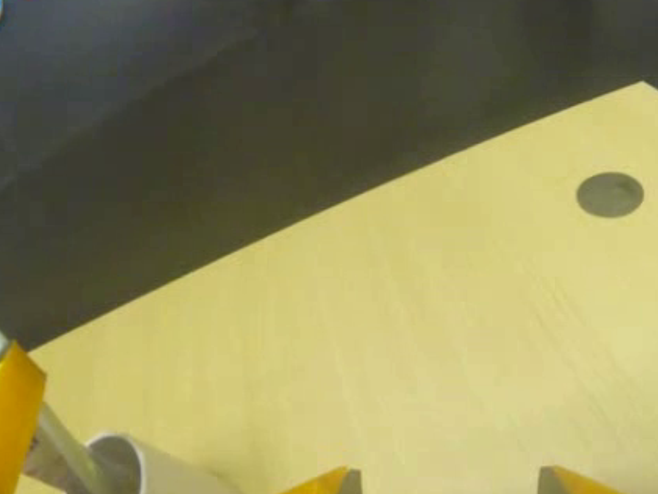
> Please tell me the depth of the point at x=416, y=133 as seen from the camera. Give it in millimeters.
513 millimeters
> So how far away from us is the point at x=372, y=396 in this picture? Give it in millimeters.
305 millimeters
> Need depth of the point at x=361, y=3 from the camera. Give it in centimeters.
42.3 centimeters
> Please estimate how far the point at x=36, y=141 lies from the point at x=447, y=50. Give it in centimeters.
45.5 centimeters
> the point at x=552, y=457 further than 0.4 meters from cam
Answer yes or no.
no
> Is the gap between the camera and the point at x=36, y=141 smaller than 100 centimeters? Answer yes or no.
yes
